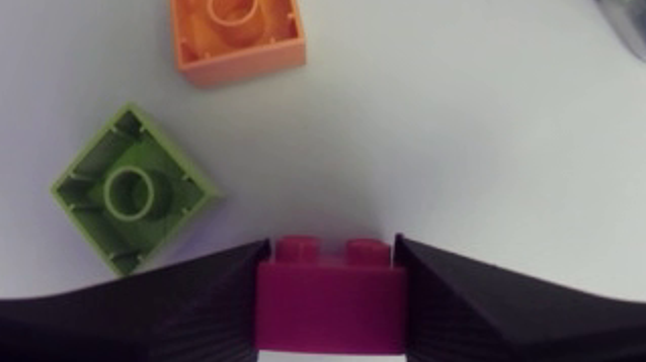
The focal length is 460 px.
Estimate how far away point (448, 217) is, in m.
0.12
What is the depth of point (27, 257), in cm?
11.7
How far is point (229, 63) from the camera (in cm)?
11.1
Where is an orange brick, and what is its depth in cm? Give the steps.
Position in the image: (237, 25)
Endpoints: (172, 28), (294, 0)
Size in the image = sqrt((294 - 172)^2 + (28 - 0)^2) = 125 px
Real size ≈ 3.2 cm
Distance = focal length * real size / size in the image = 460 * 3.2 / 125 = 11.8 cm
